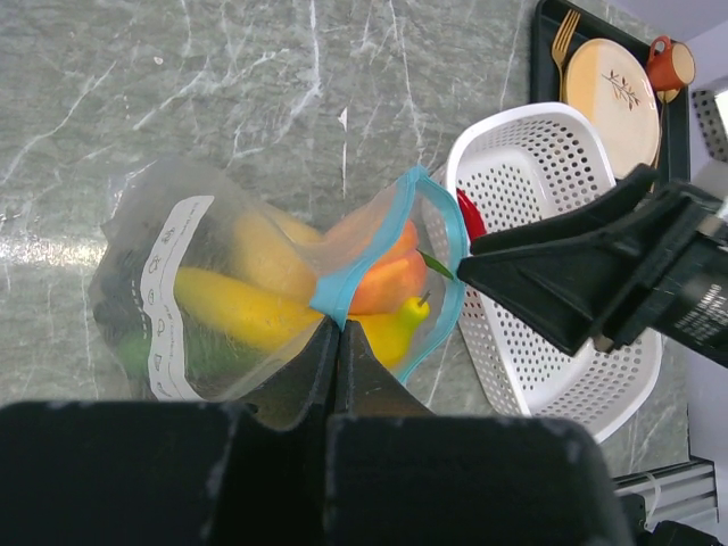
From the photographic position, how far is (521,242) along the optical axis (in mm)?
293

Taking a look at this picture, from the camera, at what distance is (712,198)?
7.77 inches

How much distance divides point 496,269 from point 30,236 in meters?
0.339

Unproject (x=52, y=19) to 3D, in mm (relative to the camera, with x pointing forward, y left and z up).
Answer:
(351, 246, 204)

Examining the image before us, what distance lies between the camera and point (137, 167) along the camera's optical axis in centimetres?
36.9

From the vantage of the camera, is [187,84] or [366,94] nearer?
[187,84]

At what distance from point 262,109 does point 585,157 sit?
37.0 cm

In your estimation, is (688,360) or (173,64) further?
(688,360)

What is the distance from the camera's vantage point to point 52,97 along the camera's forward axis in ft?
1.137

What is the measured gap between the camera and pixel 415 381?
474 mm

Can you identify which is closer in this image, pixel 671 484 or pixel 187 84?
pixel 187 84

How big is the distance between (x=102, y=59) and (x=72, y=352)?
239 millimetres

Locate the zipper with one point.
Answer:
(332, 302)

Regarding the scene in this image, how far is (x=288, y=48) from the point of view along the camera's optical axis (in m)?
0.438

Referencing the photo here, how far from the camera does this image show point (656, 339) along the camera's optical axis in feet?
1.732

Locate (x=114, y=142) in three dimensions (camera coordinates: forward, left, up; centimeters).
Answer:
(36.3, 20.4, 11.0)

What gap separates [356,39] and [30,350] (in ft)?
1.372

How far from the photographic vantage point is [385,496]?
30 millimetres
